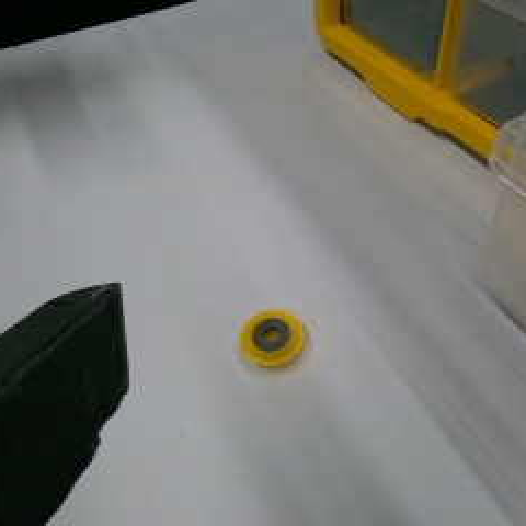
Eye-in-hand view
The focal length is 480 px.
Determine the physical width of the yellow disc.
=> 2.9cm.
